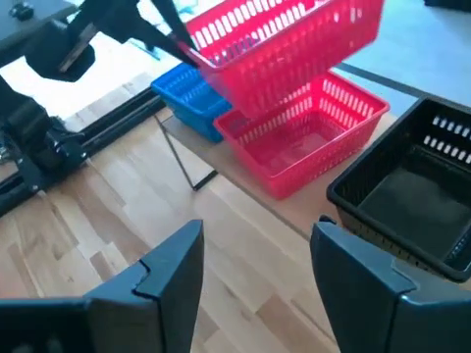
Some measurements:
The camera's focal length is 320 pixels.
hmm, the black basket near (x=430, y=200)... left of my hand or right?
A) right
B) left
A)
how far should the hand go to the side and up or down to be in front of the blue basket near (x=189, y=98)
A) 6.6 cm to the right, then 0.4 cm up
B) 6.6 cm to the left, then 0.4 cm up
B)
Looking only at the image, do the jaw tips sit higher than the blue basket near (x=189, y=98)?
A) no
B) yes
A)
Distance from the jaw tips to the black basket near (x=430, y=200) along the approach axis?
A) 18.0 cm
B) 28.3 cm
A)
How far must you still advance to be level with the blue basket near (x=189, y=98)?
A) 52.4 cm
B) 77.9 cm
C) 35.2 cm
C)
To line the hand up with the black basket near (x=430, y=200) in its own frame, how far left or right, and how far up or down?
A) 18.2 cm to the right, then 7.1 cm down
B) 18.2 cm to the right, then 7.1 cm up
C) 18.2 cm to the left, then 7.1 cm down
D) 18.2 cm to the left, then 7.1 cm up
A)
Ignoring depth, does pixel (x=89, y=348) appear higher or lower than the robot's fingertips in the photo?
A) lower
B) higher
A)
